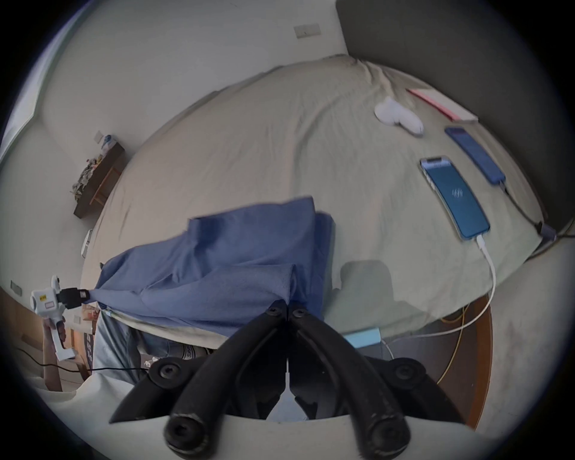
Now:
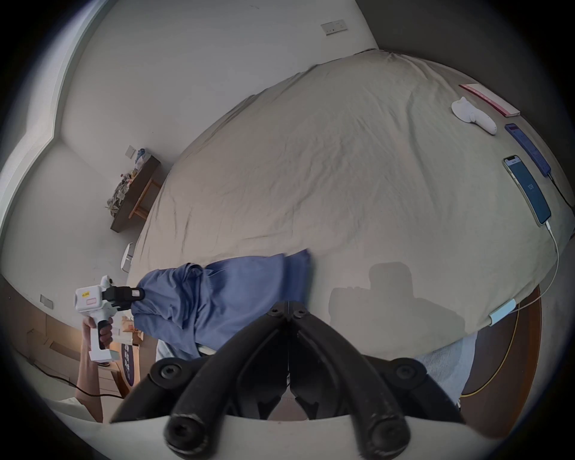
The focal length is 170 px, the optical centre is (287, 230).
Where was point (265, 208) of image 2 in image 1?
[170, 205]
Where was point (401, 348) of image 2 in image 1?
[221, 338]
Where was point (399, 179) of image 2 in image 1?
[265, 183]
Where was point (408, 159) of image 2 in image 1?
[286, 163]
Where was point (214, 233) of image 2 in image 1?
[139, 224]
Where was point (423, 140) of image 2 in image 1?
[314, 143]
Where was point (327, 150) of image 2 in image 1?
[227, 155]
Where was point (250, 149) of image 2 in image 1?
[183, 149]
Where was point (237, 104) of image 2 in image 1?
[200, 98]
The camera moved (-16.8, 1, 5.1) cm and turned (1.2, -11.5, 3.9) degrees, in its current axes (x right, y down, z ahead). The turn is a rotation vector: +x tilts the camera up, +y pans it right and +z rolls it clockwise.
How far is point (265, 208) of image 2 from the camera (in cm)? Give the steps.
Match in image 1: (170, 205)
Lens distortion: too large to triangulate
Estimated depth ~ 35.0 cm
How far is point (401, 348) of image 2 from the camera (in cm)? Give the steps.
Match in image 1: (221, 338)
Lens distortion: too large to triangulate
Estimated depth ~ 13.5 cm
